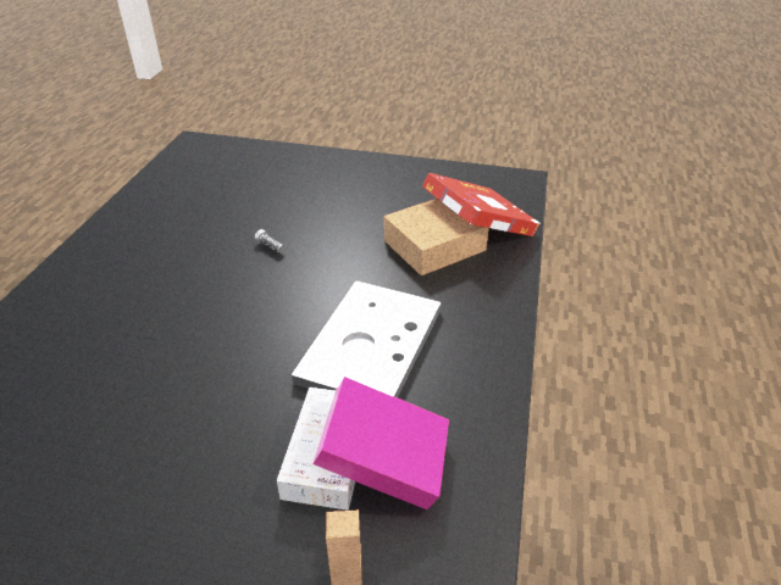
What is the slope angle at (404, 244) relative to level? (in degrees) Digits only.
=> 89
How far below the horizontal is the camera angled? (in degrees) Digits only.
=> 40
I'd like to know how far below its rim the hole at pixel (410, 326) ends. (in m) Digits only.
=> 0.011
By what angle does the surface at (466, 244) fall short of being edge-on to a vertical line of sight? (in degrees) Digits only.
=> 0
